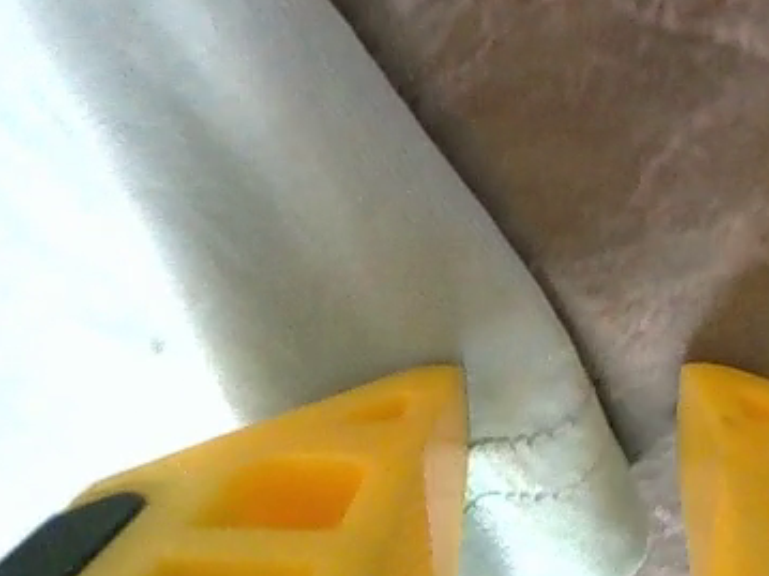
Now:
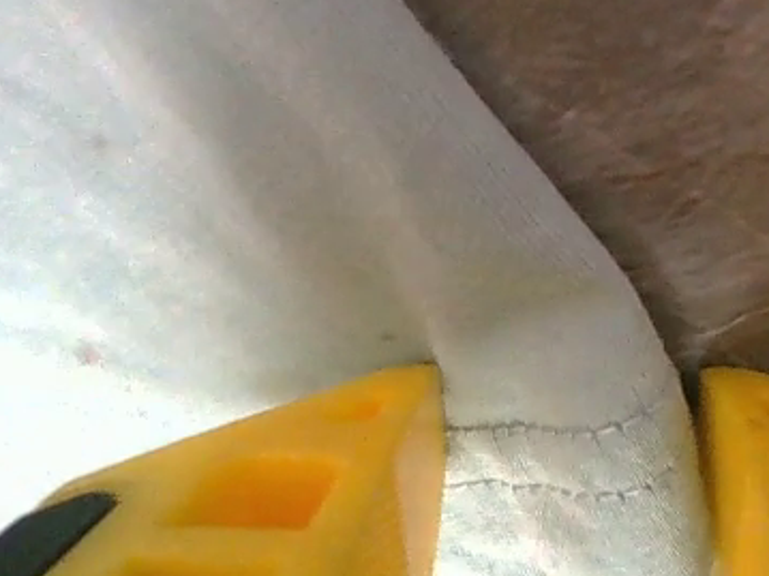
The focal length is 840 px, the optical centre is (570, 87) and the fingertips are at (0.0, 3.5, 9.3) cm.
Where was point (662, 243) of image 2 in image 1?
[624, 359]
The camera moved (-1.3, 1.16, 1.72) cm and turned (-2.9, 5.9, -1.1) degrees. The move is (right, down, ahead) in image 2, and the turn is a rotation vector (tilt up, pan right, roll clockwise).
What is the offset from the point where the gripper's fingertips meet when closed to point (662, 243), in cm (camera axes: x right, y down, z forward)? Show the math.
In image 1: (624, 359)
Lens distortion: small
With the camera's turn undone = (624, 359) rotated by (2.9, -5.9, 1.1) degrees = (532, 313)
Disparity in x = 532 - 662 = -130 px
Pixels from centre = 532 - 570 = -38 px
Depth = (focal length * move right - pixels from centre * move ahead) / disparity = (840 * (-1.3) - (-38) * 1.72) / (-130) = (-1092 - (-65.36)) / (-130) = -1026.64 / (-130) = 7.9 cm
Right of the camera = (x - centre x) * depth / focal length = (662 - 570) * 7.9 / 840 = 0.9 cm
Down from the camera = (y - centre y) * depth / focal length = (243 - 87) * 7.9 / 840 = 1.5 cm
From the fingertips = (right, down, depth) - fingertips = (0.9, 1.5, 7.9) - (0.0, 3.5, 9.3) = (0.9, -2.0, -1.4) cm
Would the fingertips close on that exact spot? no
